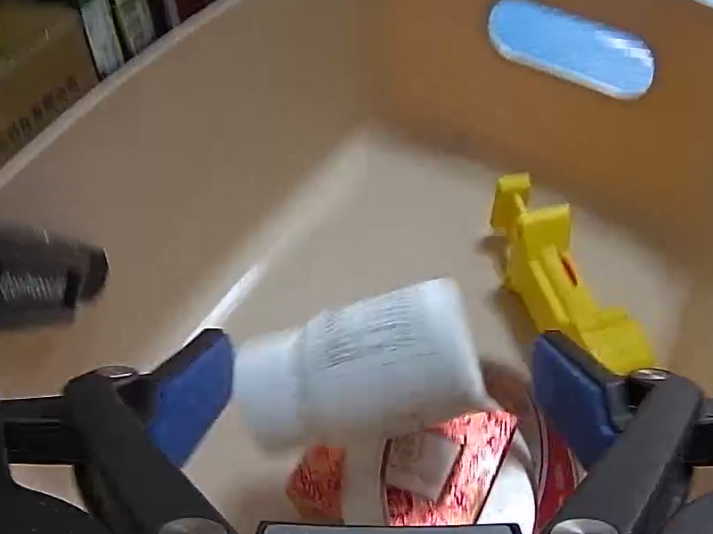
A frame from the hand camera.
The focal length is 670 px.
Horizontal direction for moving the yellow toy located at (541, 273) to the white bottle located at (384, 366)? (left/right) left
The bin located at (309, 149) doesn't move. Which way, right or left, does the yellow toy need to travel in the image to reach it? left
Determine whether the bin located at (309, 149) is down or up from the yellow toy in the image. up
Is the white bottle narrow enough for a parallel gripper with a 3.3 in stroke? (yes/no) Yes.
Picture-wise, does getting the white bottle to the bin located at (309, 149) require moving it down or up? up
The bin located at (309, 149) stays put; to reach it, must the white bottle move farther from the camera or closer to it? farther
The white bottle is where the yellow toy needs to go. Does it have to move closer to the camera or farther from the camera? closer
